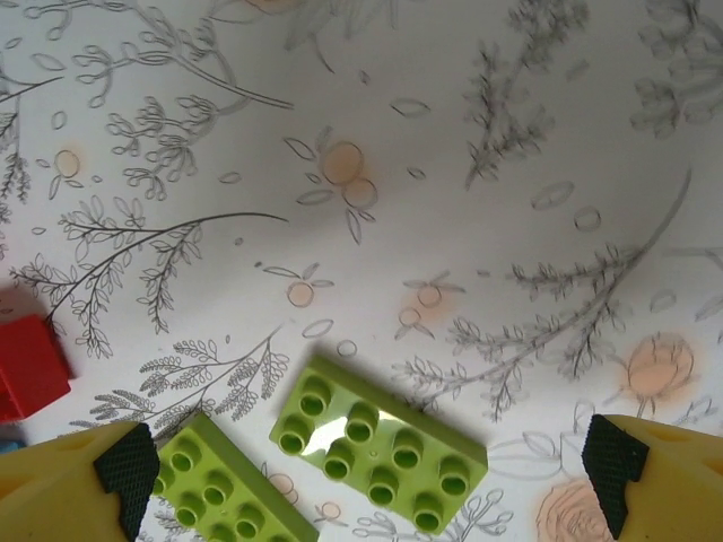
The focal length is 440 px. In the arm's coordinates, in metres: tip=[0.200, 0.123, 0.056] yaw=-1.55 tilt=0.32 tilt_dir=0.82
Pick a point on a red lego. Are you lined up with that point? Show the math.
Red lego: at (34, 369)
Going straight down, the gripper lands at: (402, 353)
Offset right in the image: about -0.126 m
Offset up in the image: about -0.010 m
Image right, in the arm's axes = (cos(yaw), sin(yaw)) = (cos(-1.55), sin(-1.55)) = (0.021, -1.000)
Image up, in the arm's axes = (-sin(yaw), cos(yaw)) = (1.000, 0.021)
Move = offset right * image right + offset up * image up = -0.126 * (0.021, -1.000) + (-0.010) * (1.000, 0.021) = (-0.013, 0.126) m
New position = tip + move = (0.200, 0.123) + (-0.013, 0.126) = (0.187, 0.249) m
Distance to move = sqrt((-0.013)^2 + 0.126^2) = 0.127 m
Lined up (within 0.02 m)? 0.127 >= 0.02, so no
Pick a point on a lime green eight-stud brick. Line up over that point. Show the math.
Lime green eight-stud brick: at (412, 465)
Going straight down, the gripper lands at: (402, 353)
Offset right in the image: about 0.005 m
Offset up in the image: about -0.032 m
Image right, in the arm's axes = (cos(yaw), sin(yaw)) = (cos(-1.55), sin(-1.55)) = (0.021, -1.000)
Image up, in the arm's axes = (-sin(yaw), cos(yaw)) = (1.000, 0.021)
Move = offset right * image right + offset up * image up = 0.005 * (0.021, -1.000) + (-0.032) * (1.000, 0.021) = (-0.032, -0.006) m
New position = tip + move = (0.200, 0.123) + (-0.032, -0.006) = (0.168, 0.117) m
Distance to move = sqrt((-0.032)^2 + (-0.006)^2) = 0.033 m
Lined up already (within 0.02 m)? 0.033 >= 0.02, so no
